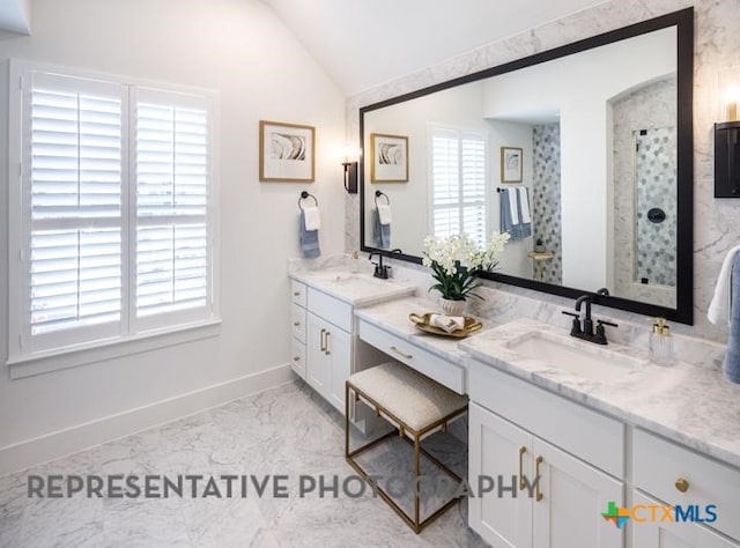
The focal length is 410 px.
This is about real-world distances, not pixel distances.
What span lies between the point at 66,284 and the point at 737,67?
3033mm

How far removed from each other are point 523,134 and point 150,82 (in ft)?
6.95

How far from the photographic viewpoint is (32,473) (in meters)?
2.18

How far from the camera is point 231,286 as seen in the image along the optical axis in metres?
2.86

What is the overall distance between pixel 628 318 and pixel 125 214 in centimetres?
261

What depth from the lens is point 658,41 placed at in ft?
4.78

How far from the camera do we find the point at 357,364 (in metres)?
2.44

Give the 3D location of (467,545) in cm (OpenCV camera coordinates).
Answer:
(42, 115, 174)

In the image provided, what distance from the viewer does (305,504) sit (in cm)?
197

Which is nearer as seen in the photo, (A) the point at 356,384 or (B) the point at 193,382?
(A) the point at 356,384

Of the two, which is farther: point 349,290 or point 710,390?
point 349,290

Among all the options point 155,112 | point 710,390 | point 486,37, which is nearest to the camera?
point 710,390

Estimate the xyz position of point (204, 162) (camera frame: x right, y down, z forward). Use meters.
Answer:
(-1.07, -0.72, 2.63)

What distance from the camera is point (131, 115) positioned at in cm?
234

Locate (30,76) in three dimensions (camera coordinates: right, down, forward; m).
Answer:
(-1.71, -0.99, 2.06)

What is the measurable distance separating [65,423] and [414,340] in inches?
80.8

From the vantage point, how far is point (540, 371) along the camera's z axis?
4.36 ft

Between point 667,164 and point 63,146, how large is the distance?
9.13 feet

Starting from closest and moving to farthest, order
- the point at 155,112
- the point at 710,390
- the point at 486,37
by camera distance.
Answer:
the point at 710,390 → the point at 486,37 → the point at 155,112

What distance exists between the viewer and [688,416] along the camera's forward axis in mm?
1076

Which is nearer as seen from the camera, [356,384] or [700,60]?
[700,60]

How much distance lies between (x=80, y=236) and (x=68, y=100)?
72 cm

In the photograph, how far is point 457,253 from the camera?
213 cm
